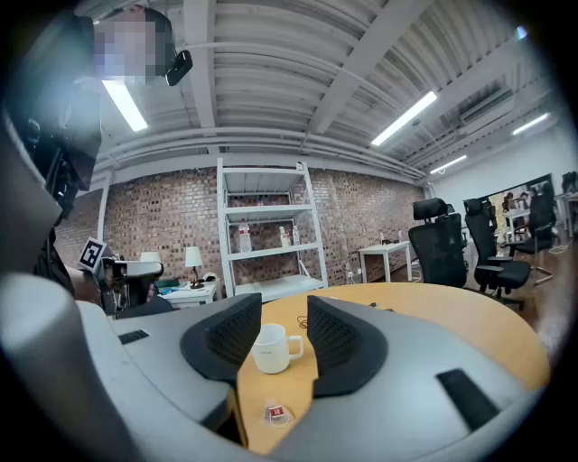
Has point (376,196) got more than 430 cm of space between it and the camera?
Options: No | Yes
No
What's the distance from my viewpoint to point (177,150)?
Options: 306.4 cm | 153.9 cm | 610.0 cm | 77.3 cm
153.9 cm
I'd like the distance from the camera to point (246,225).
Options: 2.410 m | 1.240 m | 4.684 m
1.240 m
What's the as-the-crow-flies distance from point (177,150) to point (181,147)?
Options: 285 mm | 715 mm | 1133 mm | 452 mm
285 mm
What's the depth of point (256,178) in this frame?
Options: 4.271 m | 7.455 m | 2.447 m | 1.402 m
1.402 m
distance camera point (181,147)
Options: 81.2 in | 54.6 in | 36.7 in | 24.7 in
54.6 in
